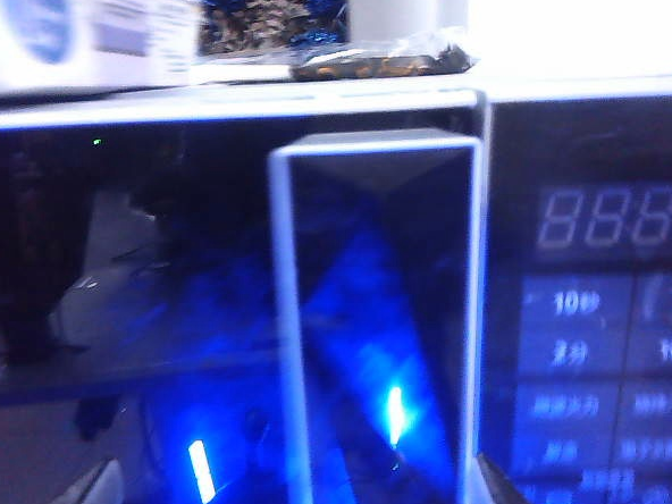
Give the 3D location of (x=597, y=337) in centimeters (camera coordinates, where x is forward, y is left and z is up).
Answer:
(13.3, -6.8, -2.2)

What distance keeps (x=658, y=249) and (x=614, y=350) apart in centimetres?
2.8

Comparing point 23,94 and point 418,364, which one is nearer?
point 418,364

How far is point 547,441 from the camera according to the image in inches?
5.64

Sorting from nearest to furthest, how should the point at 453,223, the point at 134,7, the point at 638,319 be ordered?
the point at 453,223 → the point at 638,319 → the point at 134,7

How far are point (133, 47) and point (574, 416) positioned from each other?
0.20 metres

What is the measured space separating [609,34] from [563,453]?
0.48 metres

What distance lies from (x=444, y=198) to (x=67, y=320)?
0.10 m

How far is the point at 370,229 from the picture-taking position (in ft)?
0.31

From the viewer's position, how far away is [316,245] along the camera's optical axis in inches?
3.78

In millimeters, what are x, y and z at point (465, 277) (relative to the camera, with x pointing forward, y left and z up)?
(98, -25, -5)

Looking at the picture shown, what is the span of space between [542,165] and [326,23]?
0.50 m

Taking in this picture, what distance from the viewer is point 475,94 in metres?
0.12

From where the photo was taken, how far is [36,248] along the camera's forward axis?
0.13m

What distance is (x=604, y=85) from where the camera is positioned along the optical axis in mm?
115

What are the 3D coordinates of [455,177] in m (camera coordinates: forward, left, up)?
(0.091, -0.021, 0.013)

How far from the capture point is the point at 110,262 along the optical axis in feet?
0.43

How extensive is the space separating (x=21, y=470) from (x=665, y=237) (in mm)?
183

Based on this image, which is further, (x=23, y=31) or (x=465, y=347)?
(x=23, y=31)

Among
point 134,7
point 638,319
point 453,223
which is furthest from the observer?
point 134,7

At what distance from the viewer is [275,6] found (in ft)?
1.87

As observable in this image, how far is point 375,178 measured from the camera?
0.09 m

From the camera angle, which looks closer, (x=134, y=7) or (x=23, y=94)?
(x=23, y=94)
